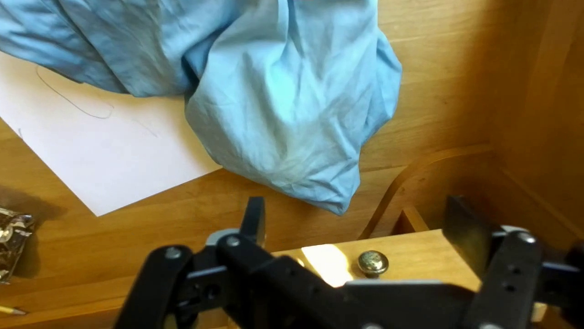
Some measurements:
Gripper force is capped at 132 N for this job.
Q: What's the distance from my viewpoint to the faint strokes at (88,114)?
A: approximately 35.1 centimetres
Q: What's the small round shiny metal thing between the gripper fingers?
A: It looks like a metal knob on a light wooden piece.
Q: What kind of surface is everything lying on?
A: Things are lying on a warm brown wooden surface.
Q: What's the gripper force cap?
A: 132 N
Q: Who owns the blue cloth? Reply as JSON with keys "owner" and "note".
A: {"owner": null, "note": "can't tell who owns it from a photo"}
